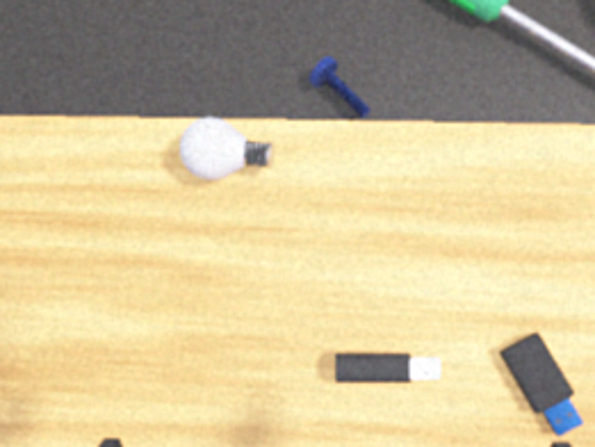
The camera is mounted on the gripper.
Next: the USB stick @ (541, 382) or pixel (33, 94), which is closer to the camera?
The USB stick @ (541, 382).
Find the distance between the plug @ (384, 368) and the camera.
~224 mm.
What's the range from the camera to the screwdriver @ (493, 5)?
~243 mm.
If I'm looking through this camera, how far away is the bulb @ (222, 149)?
~239 mm.
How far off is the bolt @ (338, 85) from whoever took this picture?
~252 mm.
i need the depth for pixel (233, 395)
~243 mm.
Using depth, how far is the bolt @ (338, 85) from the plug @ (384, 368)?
~126 mm.
